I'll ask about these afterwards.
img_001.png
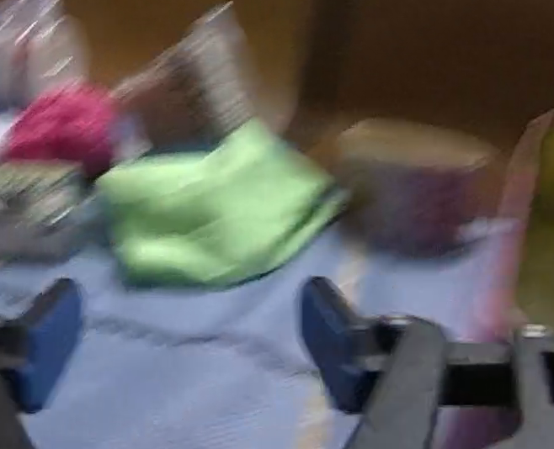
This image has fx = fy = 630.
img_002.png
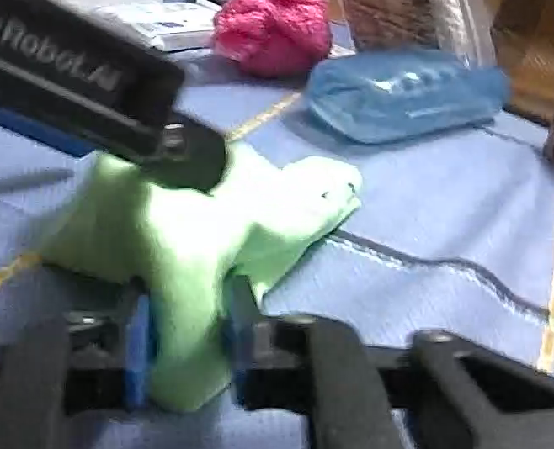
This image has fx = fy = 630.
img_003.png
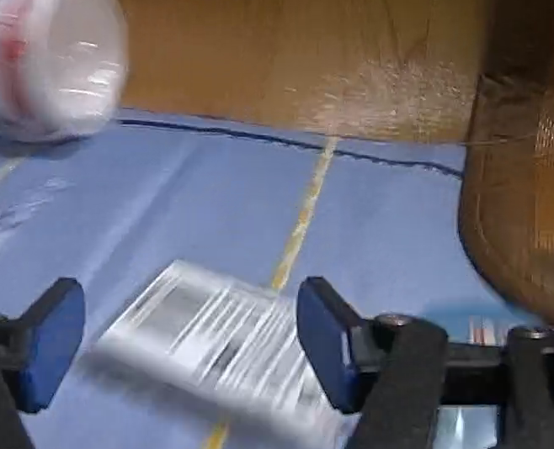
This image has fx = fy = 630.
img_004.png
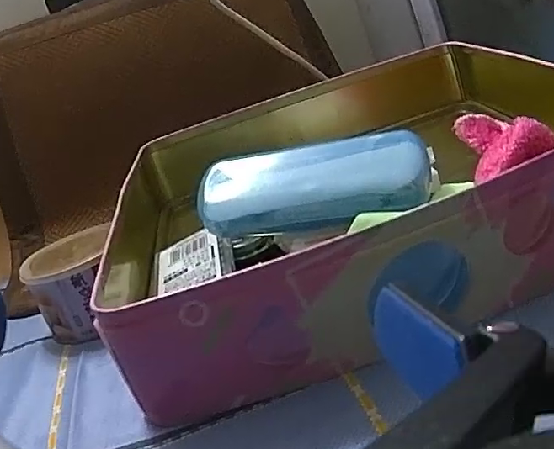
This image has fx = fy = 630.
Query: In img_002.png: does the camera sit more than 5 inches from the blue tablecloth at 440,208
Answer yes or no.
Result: Yes
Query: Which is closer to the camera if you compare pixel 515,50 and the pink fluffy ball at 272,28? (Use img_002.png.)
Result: Between pixel 515,50 and the pink fluffy ball at 272,28, the lens is nearest to the pink fluffy ball at 272,28.
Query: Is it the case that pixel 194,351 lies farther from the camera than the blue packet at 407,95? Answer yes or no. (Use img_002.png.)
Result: No
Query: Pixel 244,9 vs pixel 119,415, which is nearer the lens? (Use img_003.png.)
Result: Of pixel 119,415 and pixel 244,9, the one nearer the lens is pixel 119,415.
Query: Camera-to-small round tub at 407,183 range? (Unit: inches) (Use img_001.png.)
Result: The image puts the small round tub at 407,183 at a depth of 10.7 inches.
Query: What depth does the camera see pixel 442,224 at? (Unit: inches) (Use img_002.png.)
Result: Seen from the camera, pixel 442,224 lies at a depth of 9.5 inches.
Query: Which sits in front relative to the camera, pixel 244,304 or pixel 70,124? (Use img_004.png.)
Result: Of pixel 244,304 and pixel 70,124, the shallower in depth is pixel 244,304.
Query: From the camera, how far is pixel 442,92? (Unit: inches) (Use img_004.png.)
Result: From the lens, pixel 442,92 is about 19.2 inches away.
